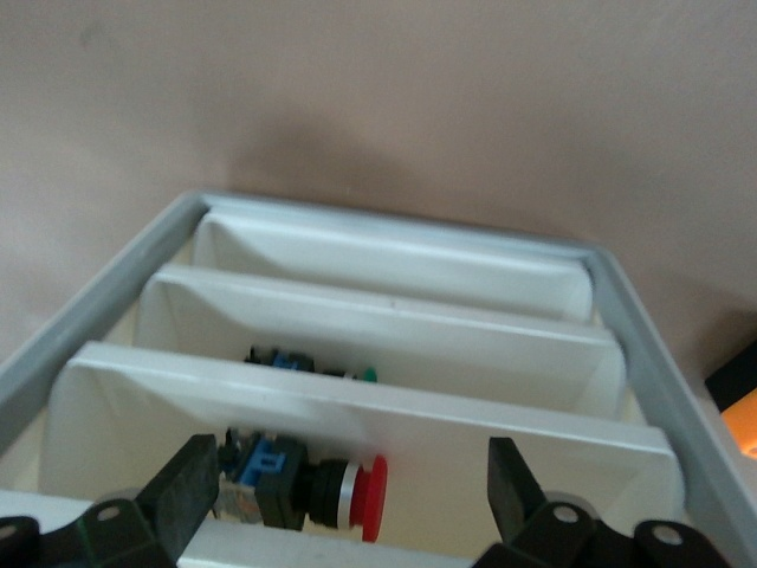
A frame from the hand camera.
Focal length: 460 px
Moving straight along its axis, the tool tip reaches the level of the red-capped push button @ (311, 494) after 3.5 cm.
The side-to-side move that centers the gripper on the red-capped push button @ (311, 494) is 2.1 cm to the left.
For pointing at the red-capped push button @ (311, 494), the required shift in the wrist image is down.
